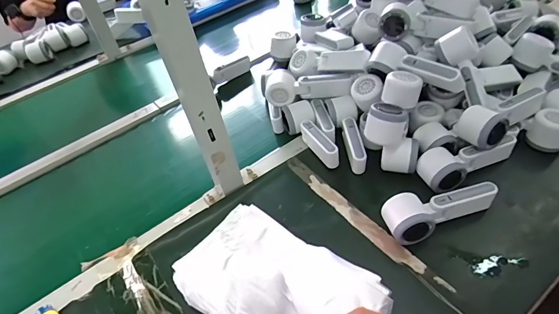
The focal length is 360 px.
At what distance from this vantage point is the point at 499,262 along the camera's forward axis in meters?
0.494

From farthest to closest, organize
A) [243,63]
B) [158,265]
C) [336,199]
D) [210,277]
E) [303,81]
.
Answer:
[243,63] → [303,81] → [336,199] → [158,265] → [210,277]

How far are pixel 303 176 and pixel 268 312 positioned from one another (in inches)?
13.26

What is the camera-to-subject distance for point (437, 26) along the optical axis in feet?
2.166

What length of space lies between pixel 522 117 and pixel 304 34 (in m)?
0.479

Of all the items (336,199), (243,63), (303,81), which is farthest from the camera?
(243,63)

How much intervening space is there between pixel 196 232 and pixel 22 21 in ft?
4.254

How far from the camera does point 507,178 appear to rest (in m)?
0.579

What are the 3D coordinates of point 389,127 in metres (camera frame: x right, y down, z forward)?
(0.169, -0.045, 0.562)

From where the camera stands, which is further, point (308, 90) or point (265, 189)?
point (308, 90)

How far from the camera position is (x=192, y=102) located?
1.596ft

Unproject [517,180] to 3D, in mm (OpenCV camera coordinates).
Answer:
(381, 37, 581)

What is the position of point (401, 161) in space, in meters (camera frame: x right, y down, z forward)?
(0.199, 0.007, 0.594)

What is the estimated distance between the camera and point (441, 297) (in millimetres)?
471

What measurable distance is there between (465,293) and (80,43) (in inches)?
48.06

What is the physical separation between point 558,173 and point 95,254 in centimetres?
76.5

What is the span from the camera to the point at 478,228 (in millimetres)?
539

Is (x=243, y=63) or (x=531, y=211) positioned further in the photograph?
(x=243, y=63)

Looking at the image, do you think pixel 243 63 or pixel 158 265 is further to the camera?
pixel 243 63

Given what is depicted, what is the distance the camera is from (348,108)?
69.9 centimetres

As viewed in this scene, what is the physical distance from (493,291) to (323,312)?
229mm

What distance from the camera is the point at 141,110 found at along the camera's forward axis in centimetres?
85.0

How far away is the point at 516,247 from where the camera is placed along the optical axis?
1.665ft
